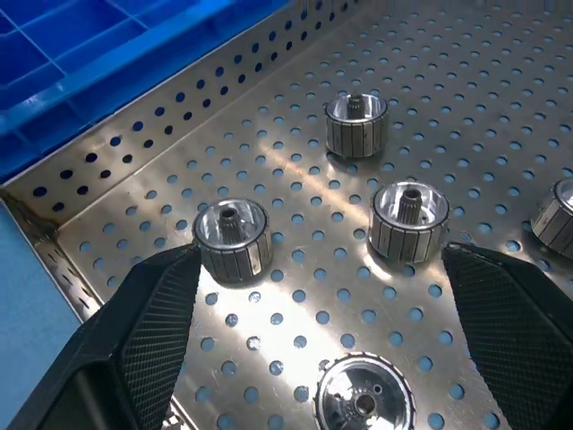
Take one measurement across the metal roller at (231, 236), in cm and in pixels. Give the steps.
Actual span ≈ 4.3 cm
Opposite edges: (226, 199), (238, 281)
Apparent span = √((238 - 226)² + (281 - 199)²) = 83 px
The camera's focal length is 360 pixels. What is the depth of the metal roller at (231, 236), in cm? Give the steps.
Depth = focal length × actual span / apparent span = 360 × 4.3 / 83 = 18.7 cm
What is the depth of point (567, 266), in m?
0.182
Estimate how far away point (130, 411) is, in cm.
6.0
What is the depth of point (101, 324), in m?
0.062
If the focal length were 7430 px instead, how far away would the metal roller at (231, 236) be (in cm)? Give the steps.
Depth = focal length × actual span / apparent span = 7430 × 4.3 / 83 = 384.9 cm
